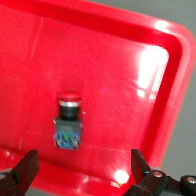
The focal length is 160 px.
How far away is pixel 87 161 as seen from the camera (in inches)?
9.62

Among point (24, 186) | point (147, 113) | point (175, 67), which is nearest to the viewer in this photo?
point (24, 186)

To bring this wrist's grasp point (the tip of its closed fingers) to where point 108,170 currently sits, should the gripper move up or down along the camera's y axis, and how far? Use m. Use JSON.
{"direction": "down", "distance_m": 0.047}

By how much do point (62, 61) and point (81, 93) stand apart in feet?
0.181

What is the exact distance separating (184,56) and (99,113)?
13.7 cm

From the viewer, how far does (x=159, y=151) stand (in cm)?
20.9

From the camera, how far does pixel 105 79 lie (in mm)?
233

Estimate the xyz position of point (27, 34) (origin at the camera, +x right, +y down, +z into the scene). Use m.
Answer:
(-0.106, -0.095, 0.235)

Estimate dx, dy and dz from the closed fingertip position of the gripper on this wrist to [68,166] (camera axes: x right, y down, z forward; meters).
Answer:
(-0.033, 0.045, 0.084)

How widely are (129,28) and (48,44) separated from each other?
0.388ft

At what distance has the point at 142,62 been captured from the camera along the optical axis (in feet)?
0.746

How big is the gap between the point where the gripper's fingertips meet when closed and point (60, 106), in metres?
0.080

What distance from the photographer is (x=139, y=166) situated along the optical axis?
12.1 centimetres

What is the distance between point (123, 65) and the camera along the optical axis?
0.229 m

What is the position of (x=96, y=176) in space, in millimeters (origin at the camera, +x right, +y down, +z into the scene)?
(-3, 122, 245)

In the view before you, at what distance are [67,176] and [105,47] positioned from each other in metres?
0.201

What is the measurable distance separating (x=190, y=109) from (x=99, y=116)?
0.132 metres

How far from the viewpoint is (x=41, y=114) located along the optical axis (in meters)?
0.244

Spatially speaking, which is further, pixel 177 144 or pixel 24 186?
pixel 177 144

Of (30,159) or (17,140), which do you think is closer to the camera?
(30,159)

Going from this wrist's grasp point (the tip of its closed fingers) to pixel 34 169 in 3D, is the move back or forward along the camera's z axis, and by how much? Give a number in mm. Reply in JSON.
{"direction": "back", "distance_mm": 25}

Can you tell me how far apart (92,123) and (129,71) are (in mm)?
94

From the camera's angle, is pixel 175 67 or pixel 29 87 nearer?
pixel 175 67

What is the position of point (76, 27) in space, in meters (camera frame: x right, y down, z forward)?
(-0.031, -0.102, 0.229)

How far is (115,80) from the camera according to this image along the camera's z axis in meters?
0.232

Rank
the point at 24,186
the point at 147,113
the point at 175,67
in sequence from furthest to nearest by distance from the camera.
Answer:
1. the point at 147,113
2. the point at 175,67
3. the point at 24,186

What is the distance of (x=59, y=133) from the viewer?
0.210m
